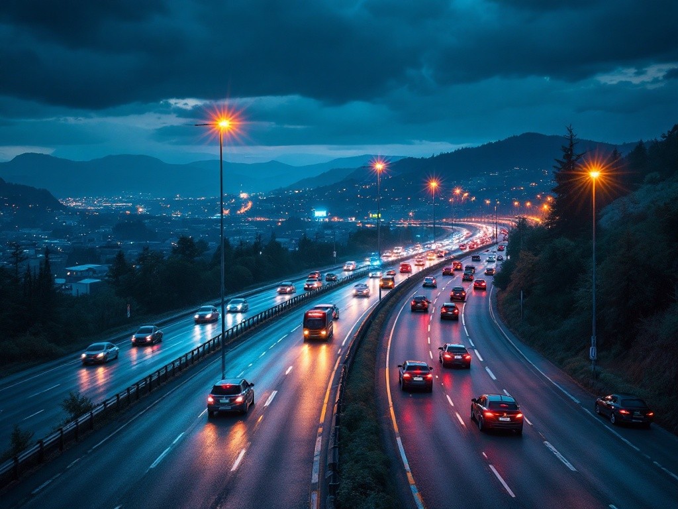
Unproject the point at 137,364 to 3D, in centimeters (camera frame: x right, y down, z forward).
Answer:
(-1337, 727, 3884)

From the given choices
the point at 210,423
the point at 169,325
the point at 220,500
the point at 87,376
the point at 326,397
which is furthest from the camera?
the point at 169,325

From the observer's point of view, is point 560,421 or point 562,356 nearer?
point 560,421

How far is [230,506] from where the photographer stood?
597 inches

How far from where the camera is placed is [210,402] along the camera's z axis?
963 inches

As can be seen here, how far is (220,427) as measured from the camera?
23062 millimetres

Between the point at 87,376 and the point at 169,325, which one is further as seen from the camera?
the point at 169,325

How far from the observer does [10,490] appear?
663 inches

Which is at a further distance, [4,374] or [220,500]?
[4,374]

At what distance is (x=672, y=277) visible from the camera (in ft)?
114

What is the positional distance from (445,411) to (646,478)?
378 inches

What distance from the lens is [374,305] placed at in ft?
215

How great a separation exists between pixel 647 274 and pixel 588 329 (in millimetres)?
5946

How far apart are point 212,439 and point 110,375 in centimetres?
1697

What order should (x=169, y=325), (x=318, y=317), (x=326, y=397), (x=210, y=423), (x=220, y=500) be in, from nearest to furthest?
(x=220, y=500) < (x=210, y=423) < (x=326, y=397) < (x=318, y=317) < (x=169, y=325)

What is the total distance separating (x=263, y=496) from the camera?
1588 centimetres

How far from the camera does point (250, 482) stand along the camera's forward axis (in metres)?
17.0

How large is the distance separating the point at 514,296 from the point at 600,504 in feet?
158

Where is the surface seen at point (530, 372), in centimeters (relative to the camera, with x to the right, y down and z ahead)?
(1186, 730, 3638)

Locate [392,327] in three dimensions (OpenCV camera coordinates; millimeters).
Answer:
(4694, 6385, 51594)

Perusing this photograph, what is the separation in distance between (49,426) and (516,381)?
24079mm

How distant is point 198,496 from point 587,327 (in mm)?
31209

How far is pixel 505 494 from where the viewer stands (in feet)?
54.3
